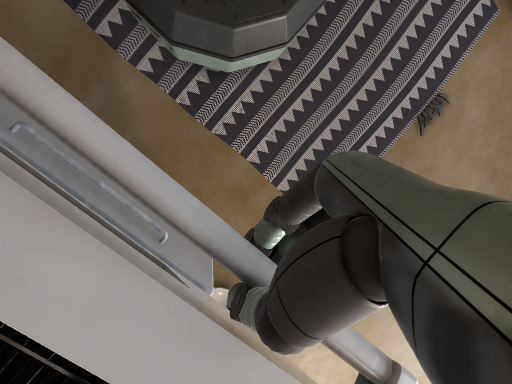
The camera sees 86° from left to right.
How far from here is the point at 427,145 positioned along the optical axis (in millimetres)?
1048

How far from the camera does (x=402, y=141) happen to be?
1.028m

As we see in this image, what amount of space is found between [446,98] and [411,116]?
14.9 cm

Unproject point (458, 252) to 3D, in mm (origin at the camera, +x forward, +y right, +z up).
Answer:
(63, 46, -14)

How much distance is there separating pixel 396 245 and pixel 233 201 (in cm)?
89.4

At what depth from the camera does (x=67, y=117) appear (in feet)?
0.459

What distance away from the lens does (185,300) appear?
0.470ft

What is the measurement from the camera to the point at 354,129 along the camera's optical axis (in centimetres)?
98.5

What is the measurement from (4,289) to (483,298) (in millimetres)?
160

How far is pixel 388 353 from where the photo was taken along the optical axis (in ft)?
3.879

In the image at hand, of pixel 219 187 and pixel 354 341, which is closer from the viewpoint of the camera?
pixel 354 341

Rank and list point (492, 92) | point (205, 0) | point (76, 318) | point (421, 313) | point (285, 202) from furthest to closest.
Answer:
point (492, 92) → point (205, 0) → point (285, 202) → point (76, 318) → point (421, 313)

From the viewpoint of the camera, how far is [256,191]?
969mm

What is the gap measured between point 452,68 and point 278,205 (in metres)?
1.184

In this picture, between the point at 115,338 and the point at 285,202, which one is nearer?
the point at 115,338

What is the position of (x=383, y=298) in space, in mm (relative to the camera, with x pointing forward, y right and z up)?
(86, 40, -33)

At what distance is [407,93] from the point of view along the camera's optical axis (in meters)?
0.995

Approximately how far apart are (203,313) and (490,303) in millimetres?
124

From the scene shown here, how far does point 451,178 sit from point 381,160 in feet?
3.967

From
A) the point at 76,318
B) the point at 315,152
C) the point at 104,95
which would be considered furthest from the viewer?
the point at 315,152

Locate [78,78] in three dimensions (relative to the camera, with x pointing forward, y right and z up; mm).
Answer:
(822, -532, 340)

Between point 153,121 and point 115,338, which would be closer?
point 115,338

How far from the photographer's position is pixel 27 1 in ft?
2.528
